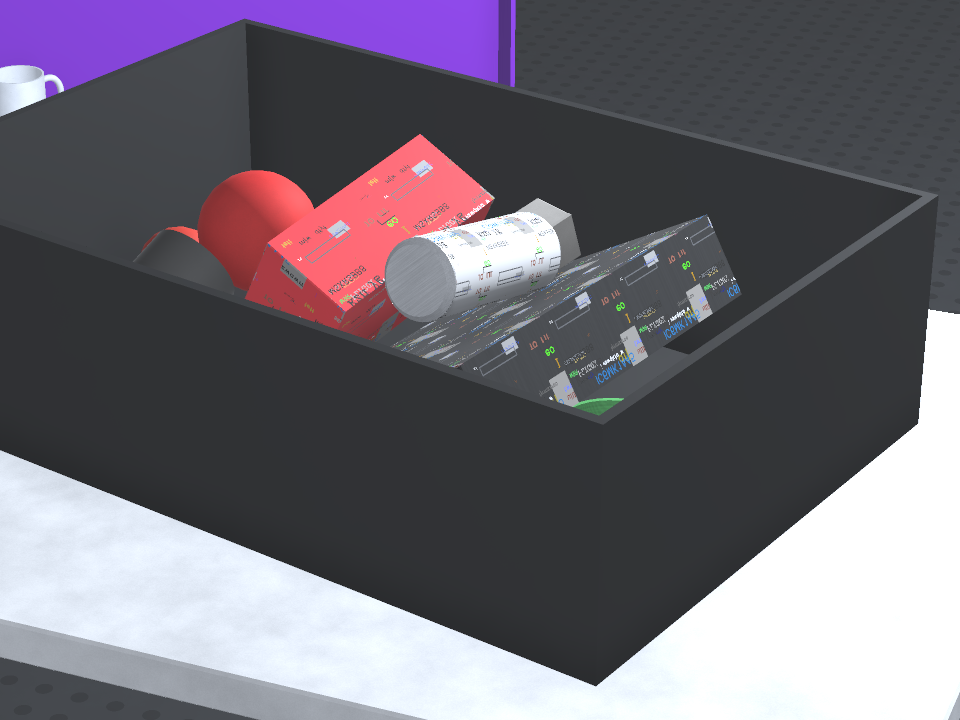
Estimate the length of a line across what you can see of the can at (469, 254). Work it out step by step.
True span ≈ 5.1 cm
Endpoints: (461, 226), (483, 305)
Apparent span = √((483 − 461)² + (305 − 226)²) = 82 px
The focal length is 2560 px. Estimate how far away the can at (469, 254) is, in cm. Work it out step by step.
Distance = focal length × true span ÷ apparent span = 2560 × 5.1 ÷ 82 = 159.2 cm
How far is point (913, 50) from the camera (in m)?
4.344
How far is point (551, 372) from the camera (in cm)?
154.2
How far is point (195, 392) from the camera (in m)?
1.584
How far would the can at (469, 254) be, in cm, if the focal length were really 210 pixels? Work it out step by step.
Distance = focal length × true span ÷ apparent span = 210 × 5.1 ÷ 82 = 13.1 cm
